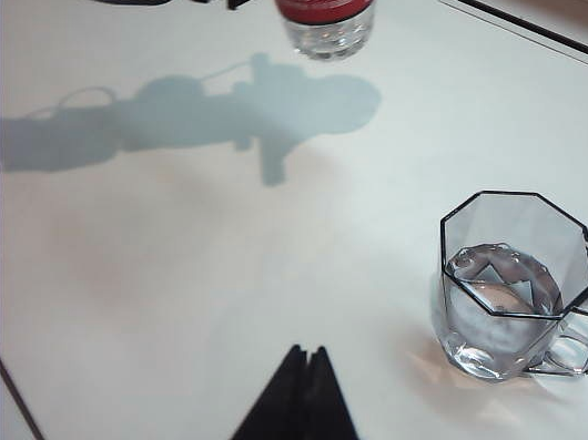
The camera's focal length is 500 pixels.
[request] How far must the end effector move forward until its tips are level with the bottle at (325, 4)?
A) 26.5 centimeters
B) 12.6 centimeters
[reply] A)
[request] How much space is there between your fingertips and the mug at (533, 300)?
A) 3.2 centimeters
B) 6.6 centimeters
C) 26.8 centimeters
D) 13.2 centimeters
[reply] C)
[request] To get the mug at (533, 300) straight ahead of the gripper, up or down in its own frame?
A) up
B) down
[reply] B)
